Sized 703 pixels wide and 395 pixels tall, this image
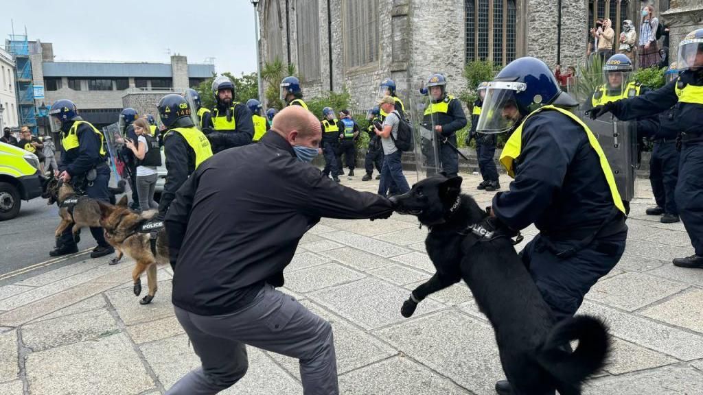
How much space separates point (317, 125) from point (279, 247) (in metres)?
0.61

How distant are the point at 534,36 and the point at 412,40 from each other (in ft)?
17.5

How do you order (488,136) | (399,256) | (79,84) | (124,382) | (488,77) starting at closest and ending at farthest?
(124,382) < (399,256) < (488,136) < (488,77) < (79,84)

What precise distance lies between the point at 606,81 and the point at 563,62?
1740 centimetres

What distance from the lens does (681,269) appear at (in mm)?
5199

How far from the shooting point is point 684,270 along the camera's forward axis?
518cm

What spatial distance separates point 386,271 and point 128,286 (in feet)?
9.08

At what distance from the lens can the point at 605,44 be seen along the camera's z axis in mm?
17516

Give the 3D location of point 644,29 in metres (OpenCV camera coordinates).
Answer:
(8.19, -4.71, 14.96)

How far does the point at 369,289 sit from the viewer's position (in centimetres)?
499

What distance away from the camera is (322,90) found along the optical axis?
1191 inches

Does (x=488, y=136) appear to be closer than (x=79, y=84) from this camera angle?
Yes

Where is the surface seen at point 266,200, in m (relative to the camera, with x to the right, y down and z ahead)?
(-0.36, 0.01, 2.24)

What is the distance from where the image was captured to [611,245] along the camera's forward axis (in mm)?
2539

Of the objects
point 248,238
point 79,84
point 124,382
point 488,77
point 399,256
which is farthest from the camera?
point 79,84

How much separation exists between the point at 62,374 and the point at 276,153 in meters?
2.50

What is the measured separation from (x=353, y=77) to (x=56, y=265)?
20.9 metres

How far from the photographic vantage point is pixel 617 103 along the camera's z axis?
4.89m

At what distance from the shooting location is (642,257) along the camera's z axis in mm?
5676

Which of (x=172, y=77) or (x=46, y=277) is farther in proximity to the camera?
(x=172, y=77)

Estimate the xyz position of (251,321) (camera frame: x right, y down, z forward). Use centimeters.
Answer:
(-42, 53, 228)

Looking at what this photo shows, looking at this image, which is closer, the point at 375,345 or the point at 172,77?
the point at 375,345

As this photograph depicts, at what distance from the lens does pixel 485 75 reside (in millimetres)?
20609
